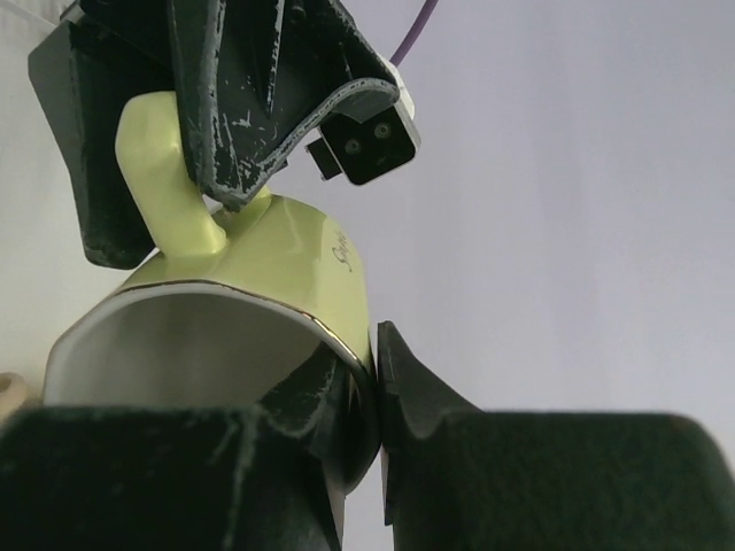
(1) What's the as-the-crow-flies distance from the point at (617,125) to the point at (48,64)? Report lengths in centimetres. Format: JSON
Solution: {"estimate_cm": 65.1}
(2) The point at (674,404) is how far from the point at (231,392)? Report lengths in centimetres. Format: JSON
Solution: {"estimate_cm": 53.3}
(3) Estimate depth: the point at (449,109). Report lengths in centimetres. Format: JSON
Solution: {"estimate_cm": 65.3}
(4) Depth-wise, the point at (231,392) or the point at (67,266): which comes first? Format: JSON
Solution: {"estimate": "point at (231,392)"}
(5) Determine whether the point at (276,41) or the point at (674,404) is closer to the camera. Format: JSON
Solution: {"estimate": "point at (276,41)"}
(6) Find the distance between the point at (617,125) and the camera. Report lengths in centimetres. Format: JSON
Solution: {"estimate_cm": 59.7}
